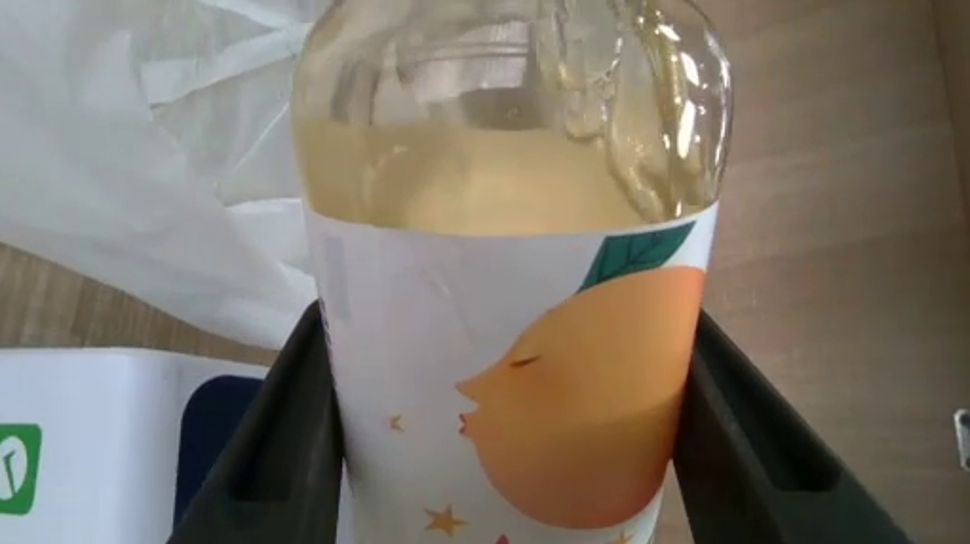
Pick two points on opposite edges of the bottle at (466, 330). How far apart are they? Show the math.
Physical size: about 5.3 cm
Opposite edges: (328, 330), (693, 330)
Size in the image = 693 - 328 = 365 px
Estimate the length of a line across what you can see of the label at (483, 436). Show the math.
Physical size: about 5.1 cm
Opposite edges: (347, 439), (674, 433)
Size in the image = sqrt((674 - 347)^2 + (439 - 433)^2) = 327 px
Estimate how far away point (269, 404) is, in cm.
9.1
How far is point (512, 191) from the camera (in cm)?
7.2
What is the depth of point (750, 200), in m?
0.42
